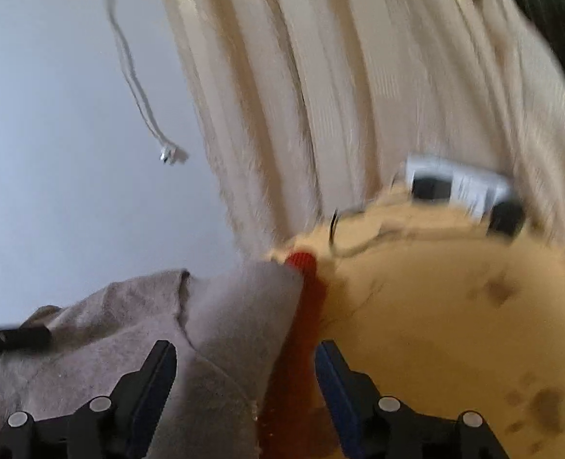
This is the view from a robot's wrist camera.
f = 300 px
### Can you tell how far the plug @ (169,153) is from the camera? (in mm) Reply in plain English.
In camera coordinates, the plug @ (169,153) has a depth of 888 mm.

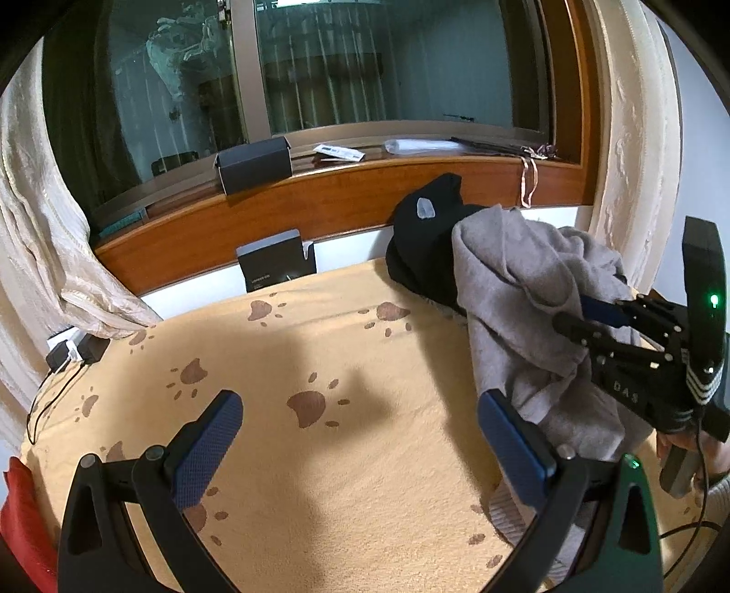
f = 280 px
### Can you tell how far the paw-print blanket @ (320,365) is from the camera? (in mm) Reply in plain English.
In camera coordinates, the paw-print blanket @ (320,365) has a depth of 299 mm.

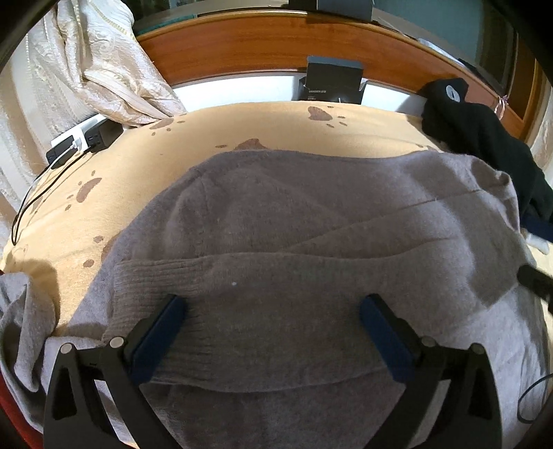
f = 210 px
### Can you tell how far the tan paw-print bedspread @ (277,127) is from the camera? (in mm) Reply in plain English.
In camera coordinates, the tan paw-print bedspread @ (277,127) has a depth of 236 mm.

